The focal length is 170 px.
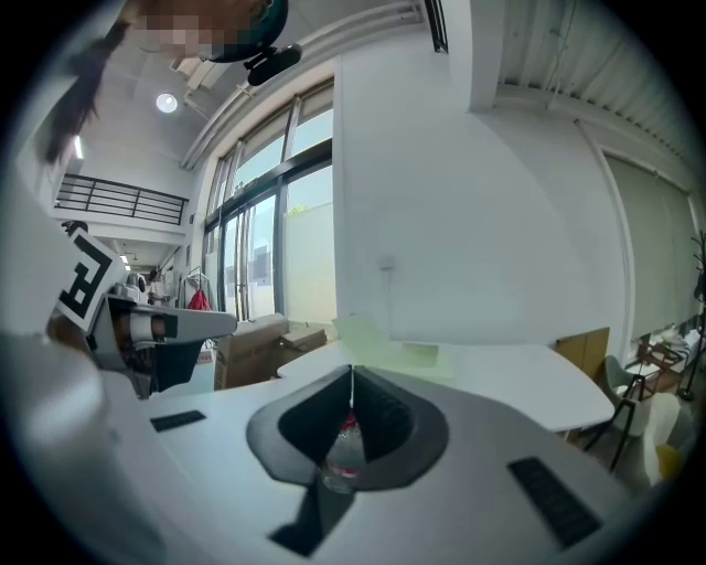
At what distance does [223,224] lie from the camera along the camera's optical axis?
100.17 inches

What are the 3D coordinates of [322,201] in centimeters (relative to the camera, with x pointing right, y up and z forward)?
(-36.4, 88.1, 168.2)

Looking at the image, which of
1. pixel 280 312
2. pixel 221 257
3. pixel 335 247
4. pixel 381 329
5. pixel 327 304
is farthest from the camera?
pixel 221 257

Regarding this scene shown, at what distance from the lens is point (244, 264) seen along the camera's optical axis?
2158 mm

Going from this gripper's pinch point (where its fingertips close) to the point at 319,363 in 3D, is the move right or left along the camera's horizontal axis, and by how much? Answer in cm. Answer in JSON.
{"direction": "left", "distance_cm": 16.1}

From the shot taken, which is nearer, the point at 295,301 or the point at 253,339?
the point at 253,339

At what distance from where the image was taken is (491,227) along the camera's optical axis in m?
0.782

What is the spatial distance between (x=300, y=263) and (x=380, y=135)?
144.7cm

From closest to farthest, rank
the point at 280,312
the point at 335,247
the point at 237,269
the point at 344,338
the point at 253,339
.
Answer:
the point at 344,338, the point at 253,339, the point at 335,247, the point at 280,312, the point at 237,269

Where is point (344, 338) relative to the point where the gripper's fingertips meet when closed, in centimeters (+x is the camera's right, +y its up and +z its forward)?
(-3.5, -15.6, 48.8)

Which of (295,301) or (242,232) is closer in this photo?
(295,301)

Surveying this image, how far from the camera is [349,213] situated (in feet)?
3.820

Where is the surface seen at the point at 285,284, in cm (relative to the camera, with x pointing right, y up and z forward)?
(-83.2, -2.5, 185.4)

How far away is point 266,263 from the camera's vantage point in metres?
1.969

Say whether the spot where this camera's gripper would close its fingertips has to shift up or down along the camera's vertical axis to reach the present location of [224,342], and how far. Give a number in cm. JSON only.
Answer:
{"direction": "down", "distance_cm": 25.3}

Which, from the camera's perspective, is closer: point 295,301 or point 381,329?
point 381,329

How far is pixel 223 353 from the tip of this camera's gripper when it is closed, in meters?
0.928

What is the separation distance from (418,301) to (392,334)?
0.888ft

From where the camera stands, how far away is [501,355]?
0.579 meters

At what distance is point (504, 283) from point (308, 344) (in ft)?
4.075

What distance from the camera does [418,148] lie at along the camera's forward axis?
0.949m

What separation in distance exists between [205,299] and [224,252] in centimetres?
89.9

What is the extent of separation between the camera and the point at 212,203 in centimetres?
302.3

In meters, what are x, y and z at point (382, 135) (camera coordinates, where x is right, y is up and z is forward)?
(0.210, 1.177, 1.059)

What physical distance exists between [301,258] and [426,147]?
1.544 metres

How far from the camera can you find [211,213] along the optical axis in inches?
111.57

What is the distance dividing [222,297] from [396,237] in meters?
3.018
